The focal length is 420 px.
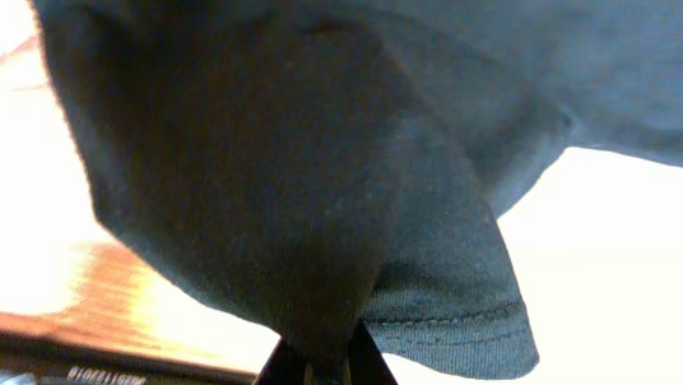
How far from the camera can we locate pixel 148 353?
0.941 ft

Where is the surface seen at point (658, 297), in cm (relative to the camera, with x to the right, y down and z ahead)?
(21.9, 7.3, 28.9)

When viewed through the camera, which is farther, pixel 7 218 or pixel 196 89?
pixel 7 218

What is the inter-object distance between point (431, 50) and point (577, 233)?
15.0cm

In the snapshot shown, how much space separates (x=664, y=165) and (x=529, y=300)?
4.51 inches

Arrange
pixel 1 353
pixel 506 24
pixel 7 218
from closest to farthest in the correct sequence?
1. pixel 506 24
2. pixel 7 218
3. pixel 1 353

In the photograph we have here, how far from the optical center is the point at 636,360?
12.89 inches

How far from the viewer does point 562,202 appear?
239 millimetres

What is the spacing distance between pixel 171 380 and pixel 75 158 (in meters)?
0.159

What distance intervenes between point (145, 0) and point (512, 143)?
18.1 centimetres

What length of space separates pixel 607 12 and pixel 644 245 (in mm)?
155

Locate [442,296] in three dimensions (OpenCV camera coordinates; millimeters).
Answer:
(38, 39, 156)

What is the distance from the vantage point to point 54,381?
0.249 m

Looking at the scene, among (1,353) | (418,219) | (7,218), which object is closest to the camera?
(418,219)

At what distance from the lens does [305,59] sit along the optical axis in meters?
0.182

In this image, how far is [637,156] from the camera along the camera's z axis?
22.5cm

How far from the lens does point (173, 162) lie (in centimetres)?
17.3

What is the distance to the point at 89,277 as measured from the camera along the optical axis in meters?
0.246

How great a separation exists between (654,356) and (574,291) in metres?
0.116

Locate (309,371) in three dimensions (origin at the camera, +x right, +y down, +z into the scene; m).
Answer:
(-0.005, 0.029, 0.067)

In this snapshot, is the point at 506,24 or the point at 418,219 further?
the point at 506,24

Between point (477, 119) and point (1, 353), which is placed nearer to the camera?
point (477, 119)

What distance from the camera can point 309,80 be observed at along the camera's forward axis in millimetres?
182
